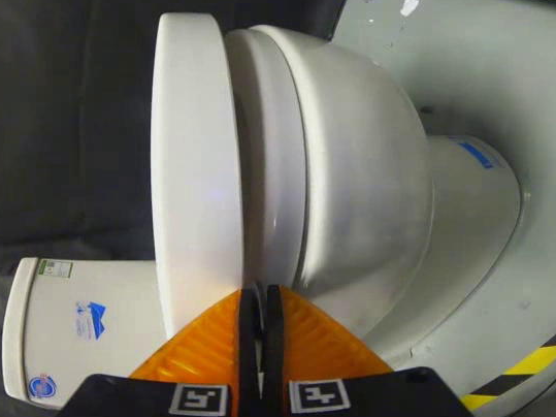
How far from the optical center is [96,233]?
125.6 centimetres

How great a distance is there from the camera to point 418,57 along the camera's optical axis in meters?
0.59

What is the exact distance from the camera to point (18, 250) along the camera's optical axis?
3.747ft

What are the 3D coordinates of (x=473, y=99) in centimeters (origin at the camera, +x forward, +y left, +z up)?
(48.3, -34.2, 19.8)

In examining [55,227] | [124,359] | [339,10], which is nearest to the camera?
[124,359]

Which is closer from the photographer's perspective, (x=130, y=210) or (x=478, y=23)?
(x=478, y=23)

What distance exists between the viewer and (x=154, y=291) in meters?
0.54

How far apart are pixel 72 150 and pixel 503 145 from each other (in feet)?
3.75

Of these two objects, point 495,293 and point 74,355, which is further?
point 495,293

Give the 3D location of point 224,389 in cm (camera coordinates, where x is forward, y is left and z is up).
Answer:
(8.0, 1.4, -5.8)

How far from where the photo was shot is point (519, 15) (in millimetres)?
344

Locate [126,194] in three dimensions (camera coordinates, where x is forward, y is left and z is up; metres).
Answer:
(1.166, 0.559, 0.045)

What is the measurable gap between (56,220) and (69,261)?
2.479 feet

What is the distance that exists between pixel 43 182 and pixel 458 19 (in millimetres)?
1307

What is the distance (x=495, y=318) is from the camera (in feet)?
1.46

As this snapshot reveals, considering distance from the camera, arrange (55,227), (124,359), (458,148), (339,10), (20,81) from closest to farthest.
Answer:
(458,148)
(124,359)
(20,81)
(339,10)
(55,227)

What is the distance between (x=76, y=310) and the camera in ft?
1.54

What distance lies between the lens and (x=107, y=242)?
1314 millimetres

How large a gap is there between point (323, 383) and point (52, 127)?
3.590 feet

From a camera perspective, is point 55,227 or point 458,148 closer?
point 458,148

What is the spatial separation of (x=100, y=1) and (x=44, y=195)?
794mm

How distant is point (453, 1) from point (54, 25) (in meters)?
0.97

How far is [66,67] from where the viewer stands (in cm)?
73.2
